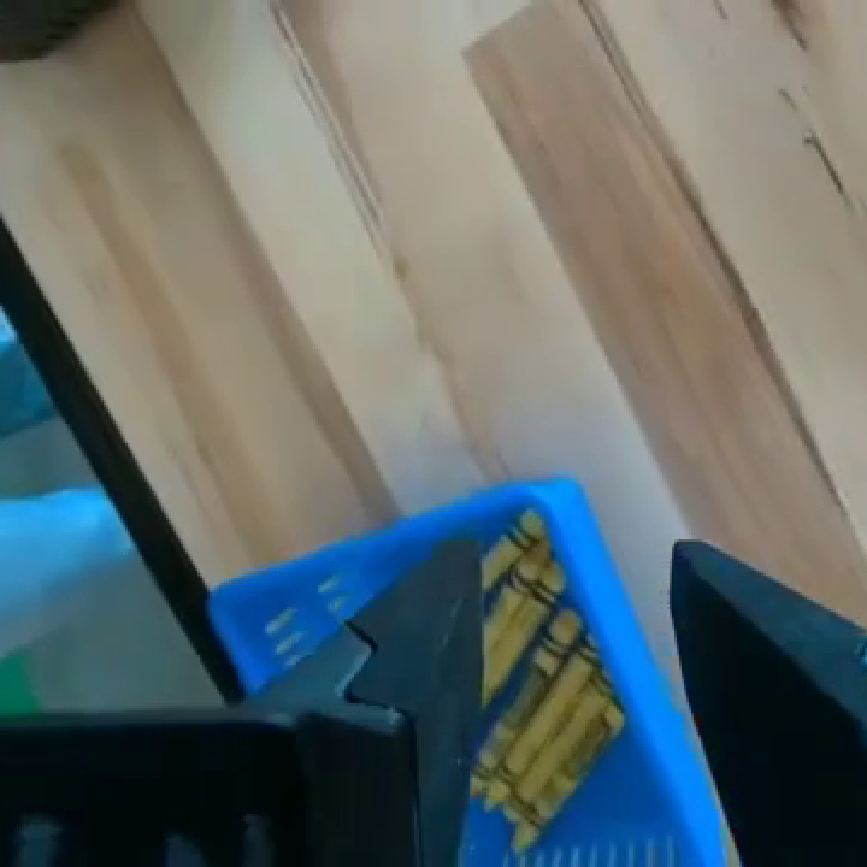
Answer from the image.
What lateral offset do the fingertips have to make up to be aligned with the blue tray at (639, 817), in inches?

1 inch to the right.

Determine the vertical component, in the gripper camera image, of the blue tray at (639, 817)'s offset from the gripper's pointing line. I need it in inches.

6 inches down.

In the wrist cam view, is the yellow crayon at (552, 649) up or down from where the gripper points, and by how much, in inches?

4 inches down.

